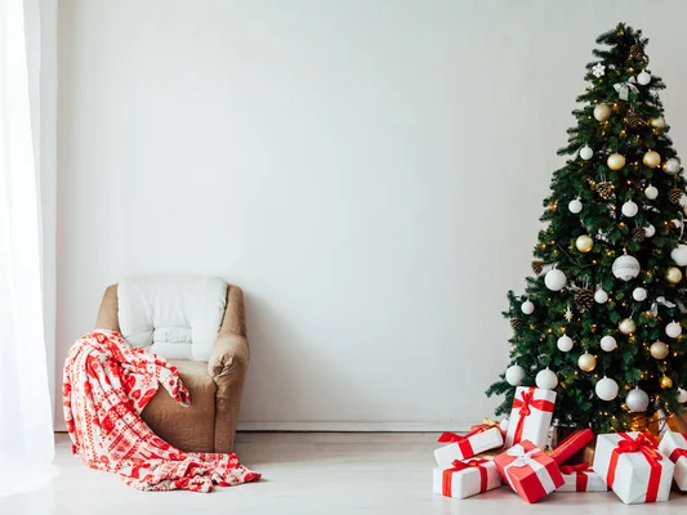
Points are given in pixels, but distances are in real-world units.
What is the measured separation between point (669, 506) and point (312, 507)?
1504mm

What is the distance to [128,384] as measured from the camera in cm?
397

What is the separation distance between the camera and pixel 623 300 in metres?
3.86

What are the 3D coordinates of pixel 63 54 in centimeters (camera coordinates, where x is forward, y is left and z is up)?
(476, 161, 117)

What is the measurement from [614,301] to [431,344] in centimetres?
132

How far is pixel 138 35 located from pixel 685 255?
321 cm

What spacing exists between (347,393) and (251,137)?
1.62 meters

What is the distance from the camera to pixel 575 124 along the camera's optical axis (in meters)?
4.88

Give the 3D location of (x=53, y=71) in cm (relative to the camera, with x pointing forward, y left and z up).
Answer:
(467, 163, 105)

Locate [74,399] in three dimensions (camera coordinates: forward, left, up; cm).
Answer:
(402, 131, -69)

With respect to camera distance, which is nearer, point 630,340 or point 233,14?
point 630,340

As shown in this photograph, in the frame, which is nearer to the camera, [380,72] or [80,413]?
[80,413]

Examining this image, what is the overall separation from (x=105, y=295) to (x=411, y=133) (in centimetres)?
200

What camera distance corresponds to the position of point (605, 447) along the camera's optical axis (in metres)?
3.61

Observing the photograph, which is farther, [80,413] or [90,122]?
[90,122]

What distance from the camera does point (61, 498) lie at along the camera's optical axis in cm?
347

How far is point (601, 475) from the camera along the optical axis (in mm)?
3636

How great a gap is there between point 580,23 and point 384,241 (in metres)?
1.75

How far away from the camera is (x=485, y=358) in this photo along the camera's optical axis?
16.1ft

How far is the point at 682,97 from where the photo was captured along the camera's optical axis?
4.97 metres

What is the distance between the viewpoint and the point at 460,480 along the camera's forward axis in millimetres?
3531
